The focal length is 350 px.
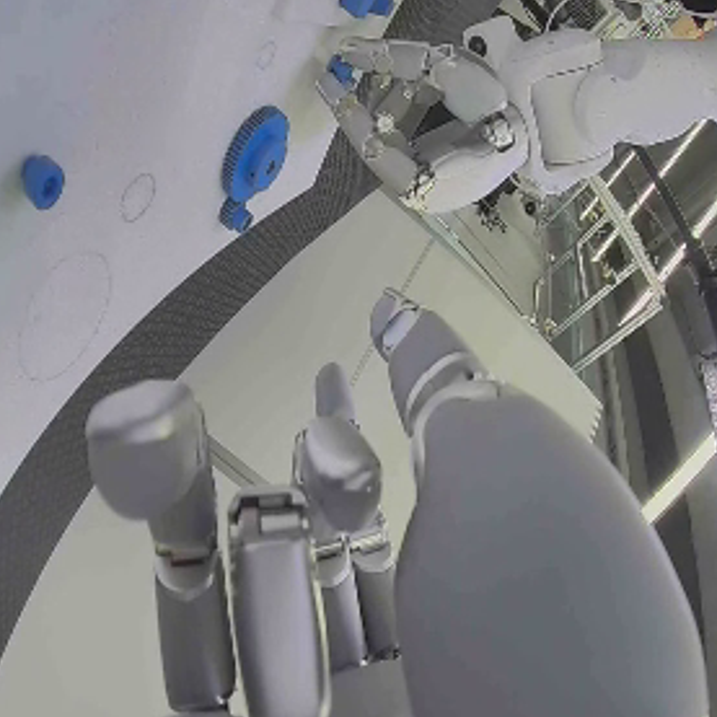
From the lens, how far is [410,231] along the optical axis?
1.391 meters

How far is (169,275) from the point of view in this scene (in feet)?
0.817

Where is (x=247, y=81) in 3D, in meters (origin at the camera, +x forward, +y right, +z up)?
(0.196, -0.073, 0.139)

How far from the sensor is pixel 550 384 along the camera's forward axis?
134.0 centimetres

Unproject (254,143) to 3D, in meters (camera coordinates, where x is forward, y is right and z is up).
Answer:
(0.231, -0.074, 0.121)

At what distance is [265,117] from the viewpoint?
0.228m

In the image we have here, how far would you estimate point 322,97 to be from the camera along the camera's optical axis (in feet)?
0.927

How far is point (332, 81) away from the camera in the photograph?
0.818ft

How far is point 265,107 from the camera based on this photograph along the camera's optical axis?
0.229 m

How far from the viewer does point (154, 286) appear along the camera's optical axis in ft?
0.780

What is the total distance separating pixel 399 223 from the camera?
1.391 metres
